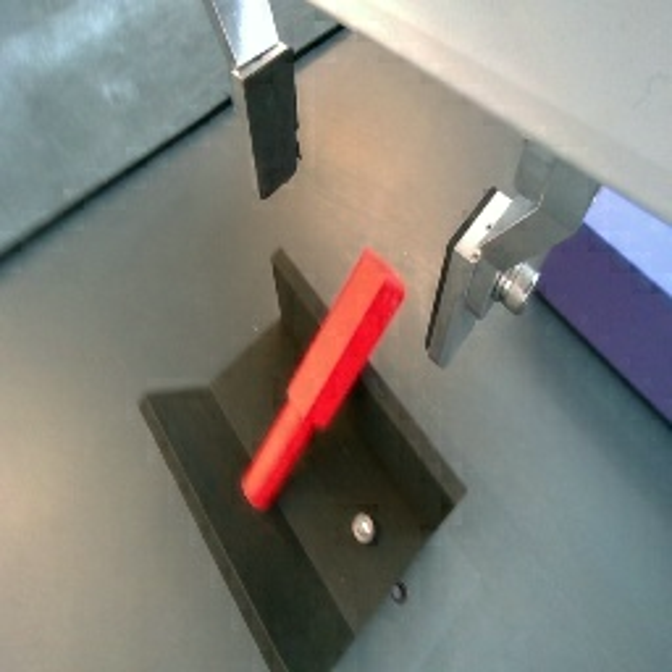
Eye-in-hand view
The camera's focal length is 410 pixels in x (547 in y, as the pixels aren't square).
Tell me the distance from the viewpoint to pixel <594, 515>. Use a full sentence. The depth at pixel <594, 515> is 19.9 cm.
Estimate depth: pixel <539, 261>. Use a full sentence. From where the picture was taken, pixel <539, 261> is about 25.6 cm away.
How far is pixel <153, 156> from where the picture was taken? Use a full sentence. The camera's distance to pixel <153, 156> comes out to 30.0 cm.
